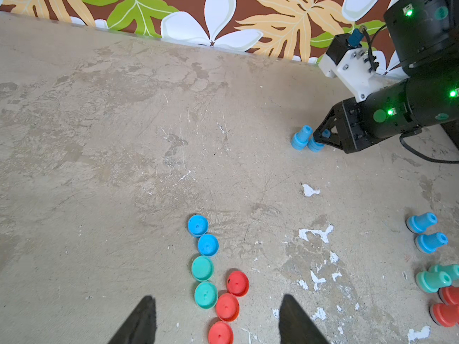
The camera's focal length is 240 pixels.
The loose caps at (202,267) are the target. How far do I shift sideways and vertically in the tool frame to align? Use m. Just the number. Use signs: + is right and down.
(-0.020, 0.129)
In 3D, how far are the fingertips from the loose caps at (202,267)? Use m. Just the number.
0.192
